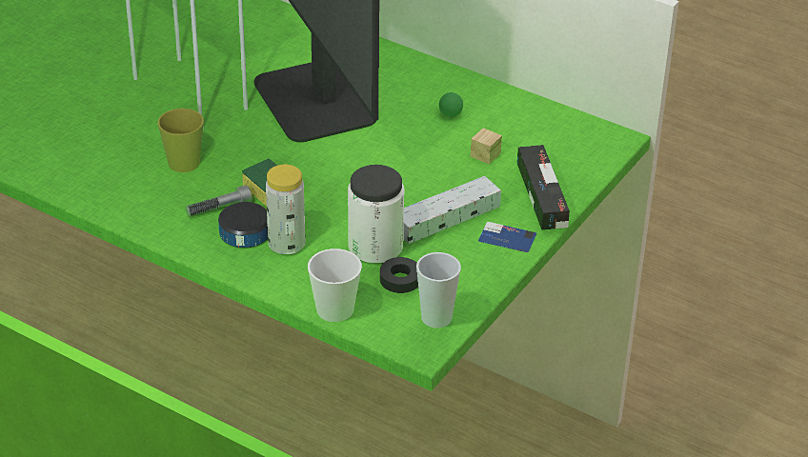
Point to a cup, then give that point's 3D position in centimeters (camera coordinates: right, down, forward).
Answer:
[334,283], at (-10.4, 8.3, 260.8)

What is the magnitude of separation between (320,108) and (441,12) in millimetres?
296

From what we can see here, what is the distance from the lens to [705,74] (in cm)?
451.9

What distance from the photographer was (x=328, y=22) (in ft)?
9.606

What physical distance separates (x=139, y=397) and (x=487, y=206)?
751mm

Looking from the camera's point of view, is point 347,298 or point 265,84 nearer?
point 347,298

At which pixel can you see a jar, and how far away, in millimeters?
[285,209], 2729 millimeters

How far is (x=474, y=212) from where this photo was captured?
2872mm

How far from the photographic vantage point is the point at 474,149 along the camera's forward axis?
2994mm

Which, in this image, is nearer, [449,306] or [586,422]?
[449,306]

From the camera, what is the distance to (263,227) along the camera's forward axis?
279.8 cm

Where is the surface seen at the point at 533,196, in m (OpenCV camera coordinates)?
(0.217, -0.054, 2.893)

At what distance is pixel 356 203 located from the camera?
271.2 centimetres

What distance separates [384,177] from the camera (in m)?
2.727

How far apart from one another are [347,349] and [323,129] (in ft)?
1.748

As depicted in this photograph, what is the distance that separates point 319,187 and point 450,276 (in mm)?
381

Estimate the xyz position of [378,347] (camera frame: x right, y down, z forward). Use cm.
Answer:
(-3.9, 18.1, 263.2)

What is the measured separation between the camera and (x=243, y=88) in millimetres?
3076
